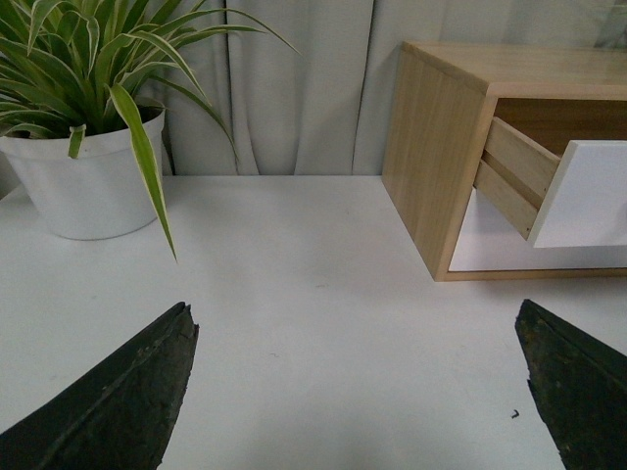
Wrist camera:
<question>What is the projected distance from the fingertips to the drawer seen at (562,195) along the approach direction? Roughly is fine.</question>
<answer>Estimated 16 centimeters.</answer>
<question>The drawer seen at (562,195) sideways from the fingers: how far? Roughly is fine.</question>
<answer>Something like 16 centimeters to the right.</answer>
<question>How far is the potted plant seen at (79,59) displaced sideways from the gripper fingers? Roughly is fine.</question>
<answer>21 centimeters to the left, approximately.</answer>
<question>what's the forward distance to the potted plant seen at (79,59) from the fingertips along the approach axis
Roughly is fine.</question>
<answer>The potted plant seen at (79,59): 29 centimeters.</answer>
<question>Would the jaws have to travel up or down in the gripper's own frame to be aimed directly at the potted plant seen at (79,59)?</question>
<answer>The gripper should go up.</answer>
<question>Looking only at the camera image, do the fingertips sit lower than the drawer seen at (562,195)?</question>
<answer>Yes.</answer>
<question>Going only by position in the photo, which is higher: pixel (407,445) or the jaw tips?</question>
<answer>The jaw tips are higher in the photo.</answer>
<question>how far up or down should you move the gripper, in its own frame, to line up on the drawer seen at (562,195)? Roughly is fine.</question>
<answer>Move 4 centimeters down.</answer>
